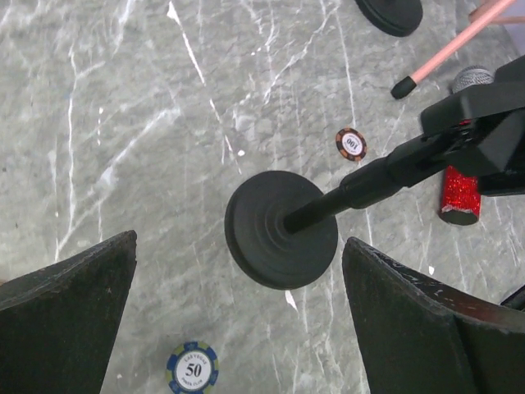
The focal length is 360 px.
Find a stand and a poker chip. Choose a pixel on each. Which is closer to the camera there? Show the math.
Stand: at (490, 126), depth ≈ 13.5 cm
Poker chip: at (192, 361), depth ≈ 26.6 cm
Depths: 13.5 < 26.6
Answer: stand
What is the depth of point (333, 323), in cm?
32.3
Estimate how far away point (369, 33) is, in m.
0.47
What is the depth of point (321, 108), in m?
0.40
